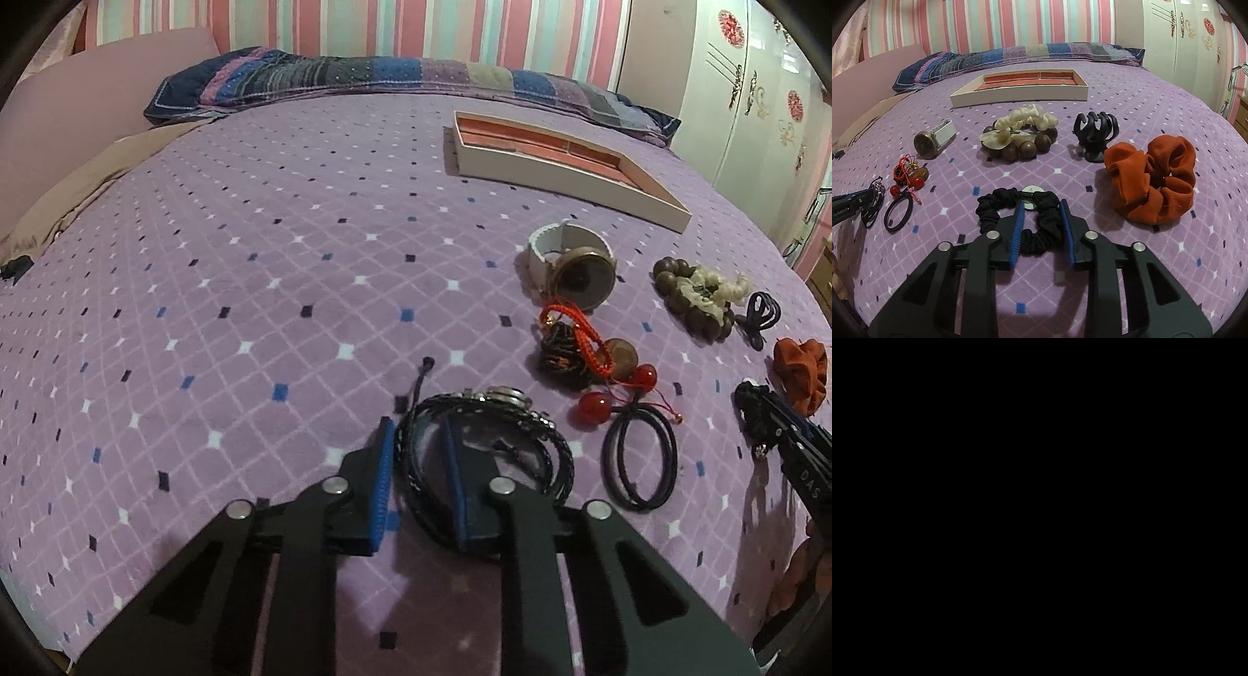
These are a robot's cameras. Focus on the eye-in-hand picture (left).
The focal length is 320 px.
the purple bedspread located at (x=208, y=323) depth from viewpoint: 15.3 centimetres
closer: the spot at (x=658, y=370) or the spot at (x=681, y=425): The spot at (x=681, y=425)
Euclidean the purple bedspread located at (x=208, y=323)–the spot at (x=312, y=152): 32.2 centimetres
